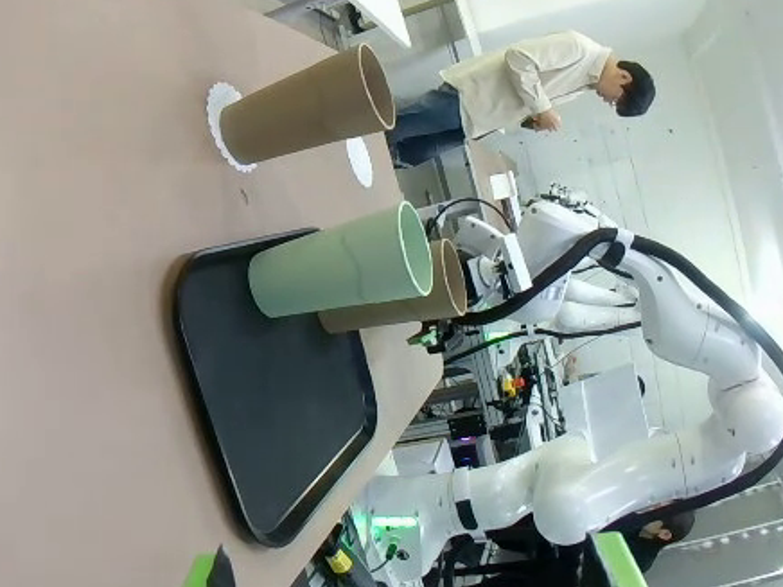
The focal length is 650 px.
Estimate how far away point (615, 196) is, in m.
5.146
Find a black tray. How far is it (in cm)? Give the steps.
Position in the image: (279, 386)
Edge pixels: (235, 244), (320, 501)
Span in the image = sqrt((320 - 235)^2 + (501 - 244)^2) = 271 px
True span ≈ 26.5 cm
Depth = focal length * true span / span in the image = 650 * 26.5 / 271 = 63.6 cm
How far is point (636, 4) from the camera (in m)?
3.706
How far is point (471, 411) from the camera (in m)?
2.811
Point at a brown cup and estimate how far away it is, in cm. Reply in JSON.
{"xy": [336, 99], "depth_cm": 55.9}
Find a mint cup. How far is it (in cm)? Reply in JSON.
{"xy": [363, 261], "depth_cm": 55.3}
